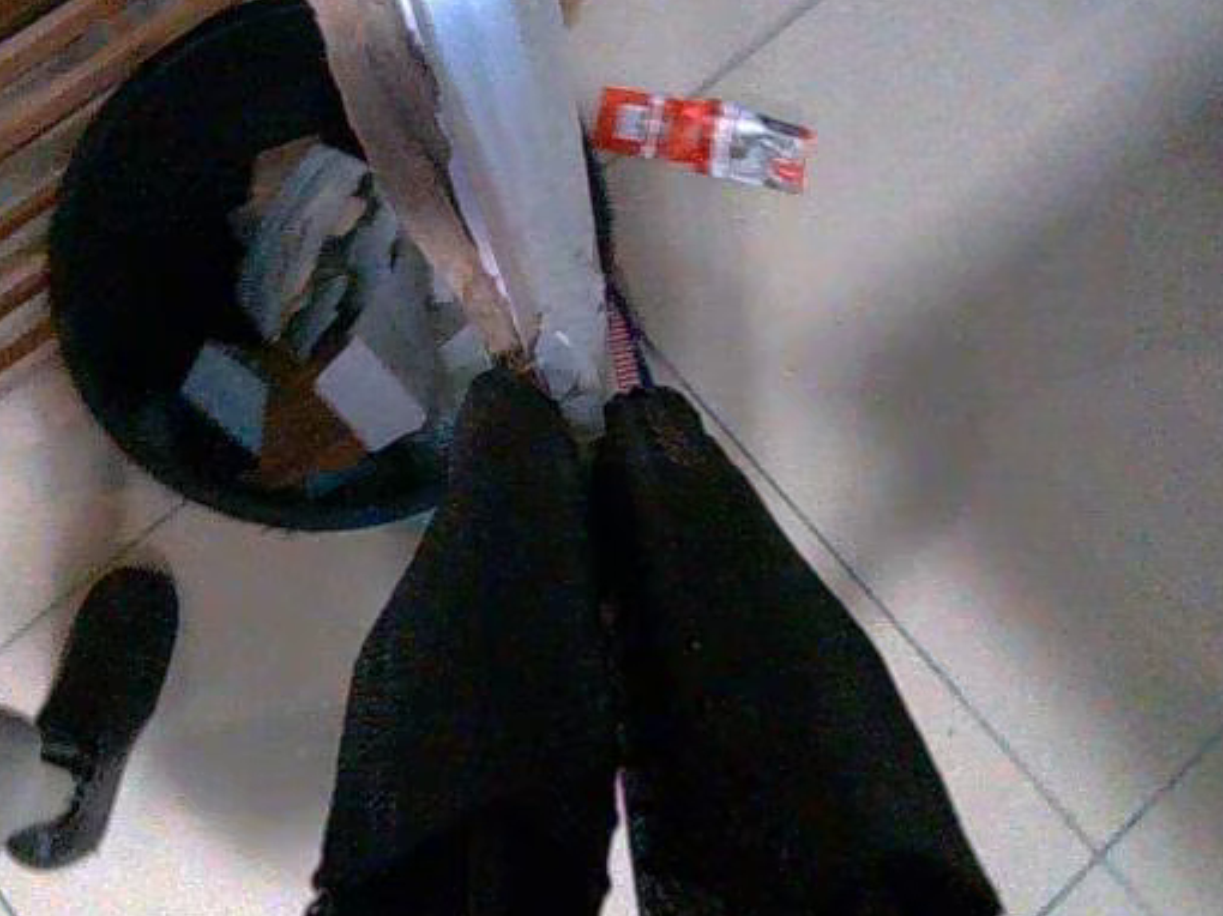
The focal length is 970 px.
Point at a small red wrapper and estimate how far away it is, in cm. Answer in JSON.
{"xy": [701, 137], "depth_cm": 75.6}
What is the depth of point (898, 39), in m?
0.781
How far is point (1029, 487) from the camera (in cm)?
70.6
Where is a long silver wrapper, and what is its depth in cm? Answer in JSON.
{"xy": [464, 39], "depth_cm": 8.9}
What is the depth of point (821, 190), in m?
0.755
